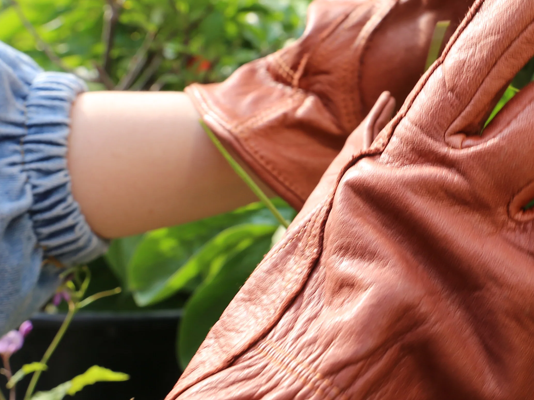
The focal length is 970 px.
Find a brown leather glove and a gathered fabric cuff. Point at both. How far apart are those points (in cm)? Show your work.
Brown leather glove: pixel (451, 281), depth ≈ 32.3 cm
Gathered fabric cuff: pixel (54, 172), depth ≈ 42.7 cm
Offset in the image plane ≈ 17.4 cm
Depth offset = 42.7 - 32.3 = 10.4 cm
Distance = sqrt(offset in the image plane^2 + depth offset^2) = sqrt(17.4^2 + 10.4^2) = 20.3 cm
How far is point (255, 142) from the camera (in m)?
0.436
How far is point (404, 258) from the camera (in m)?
0.321
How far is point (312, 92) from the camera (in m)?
0.452
